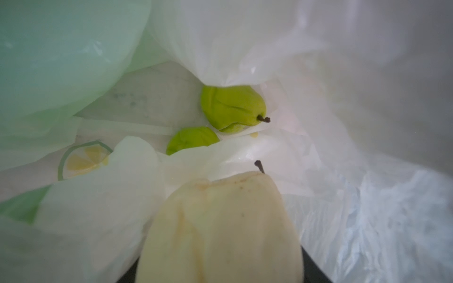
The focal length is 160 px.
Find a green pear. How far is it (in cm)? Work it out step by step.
Position in the image: (233, 106)
Opposite edges: (202, 109), (266, 109)
Size in the image = 266 - 202 = 64 px
Real size ≈ 7.8 cm
Distance = focal length * real size / size in the image = 160 * 7.8 / 64 = 19.5 cm
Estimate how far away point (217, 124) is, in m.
0.20
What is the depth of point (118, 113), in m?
0.18
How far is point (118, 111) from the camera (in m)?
0.18
